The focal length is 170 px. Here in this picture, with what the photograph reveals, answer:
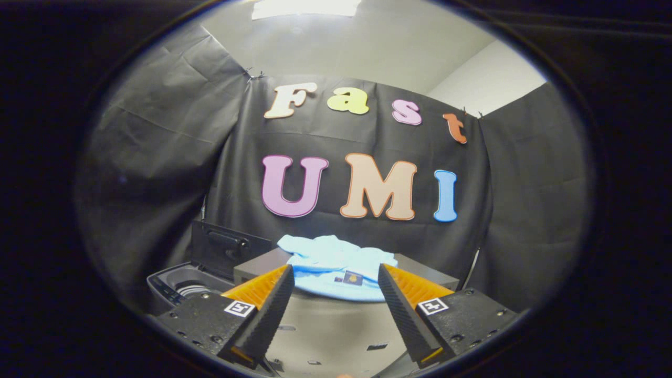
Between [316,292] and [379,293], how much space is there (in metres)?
0.09

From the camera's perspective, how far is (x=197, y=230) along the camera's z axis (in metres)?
0.48

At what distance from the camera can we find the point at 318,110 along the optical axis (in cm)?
81.6

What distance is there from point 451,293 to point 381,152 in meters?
0.79

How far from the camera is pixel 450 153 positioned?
82.7 centimetres

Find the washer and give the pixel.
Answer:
(181,286)

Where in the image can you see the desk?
(336,326)

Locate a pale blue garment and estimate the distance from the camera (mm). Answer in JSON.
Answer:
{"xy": [336, 260], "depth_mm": 318}

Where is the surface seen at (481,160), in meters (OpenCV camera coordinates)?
(0.918, -0.262, 0.822)

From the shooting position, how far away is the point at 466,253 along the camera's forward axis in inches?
29.22

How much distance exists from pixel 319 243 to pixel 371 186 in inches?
16.00

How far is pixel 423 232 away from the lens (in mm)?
748

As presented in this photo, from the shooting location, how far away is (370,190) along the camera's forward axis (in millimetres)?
751

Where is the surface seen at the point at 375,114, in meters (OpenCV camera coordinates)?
(0.194, -0.516, 0.836)

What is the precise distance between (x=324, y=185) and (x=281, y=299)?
2.199 feet

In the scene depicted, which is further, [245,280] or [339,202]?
[339,202]

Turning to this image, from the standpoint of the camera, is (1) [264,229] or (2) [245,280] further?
(1) [264,229]

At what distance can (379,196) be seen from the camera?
749 mm

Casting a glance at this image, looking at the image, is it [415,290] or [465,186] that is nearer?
[415,290]

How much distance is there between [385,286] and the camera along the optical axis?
117 mm
